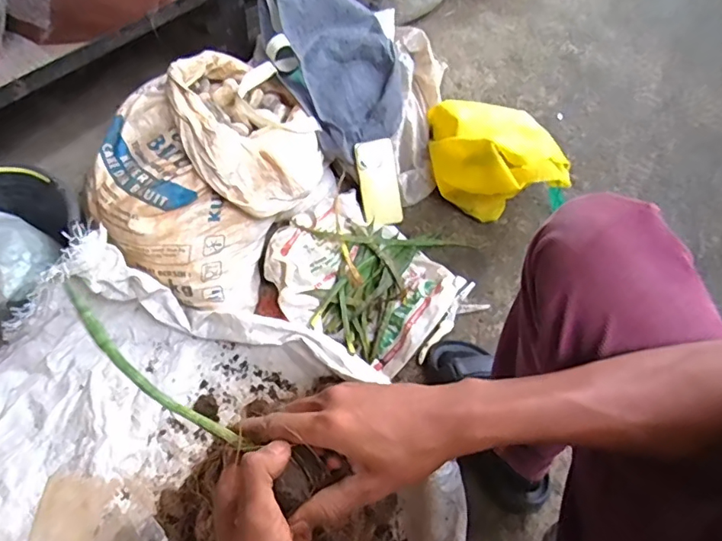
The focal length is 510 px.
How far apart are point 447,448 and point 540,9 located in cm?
137.6

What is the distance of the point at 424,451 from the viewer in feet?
1.081

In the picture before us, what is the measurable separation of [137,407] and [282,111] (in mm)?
561

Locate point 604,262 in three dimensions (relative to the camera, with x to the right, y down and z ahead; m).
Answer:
(0.176, -0.006, 0.382)

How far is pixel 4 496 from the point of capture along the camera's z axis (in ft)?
2.378

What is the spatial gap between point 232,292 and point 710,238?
90.1 cm

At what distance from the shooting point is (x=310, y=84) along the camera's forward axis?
945mm

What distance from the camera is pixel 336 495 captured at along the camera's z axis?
0.327 m

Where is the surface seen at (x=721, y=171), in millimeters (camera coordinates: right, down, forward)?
(731, -203, 1080)

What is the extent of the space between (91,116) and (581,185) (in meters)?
1.093

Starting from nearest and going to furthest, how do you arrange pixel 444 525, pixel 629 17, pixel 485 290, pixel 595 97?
pixel 444 525 → pixel 485 290 → pixel 595 97 → pixel 629 17

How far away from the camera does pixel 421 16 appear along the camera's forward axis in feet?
4.382

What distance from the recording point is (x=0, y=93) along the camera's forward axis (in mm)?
702

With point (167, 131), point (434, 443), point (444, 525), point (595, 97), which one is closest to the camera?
point (434, 443)

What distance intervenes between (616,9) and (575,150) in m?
0.514

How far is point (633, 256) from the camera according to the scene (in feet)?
1.247

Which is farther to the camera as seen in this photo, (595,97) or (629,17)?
(629,17)

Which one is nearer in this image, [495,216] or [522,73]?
[495,216]

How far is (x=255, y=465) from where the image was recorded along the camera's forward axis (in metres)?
0.311

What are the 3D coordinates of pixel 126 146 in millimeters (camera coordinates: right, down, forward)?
(-383, -202, 807)

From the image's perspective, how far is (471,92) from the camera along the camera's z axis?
3.992 ft

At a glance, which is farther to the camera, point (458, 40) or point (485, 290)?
point (458, 40)

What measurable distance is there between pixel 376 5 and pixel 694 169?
0.810 metres
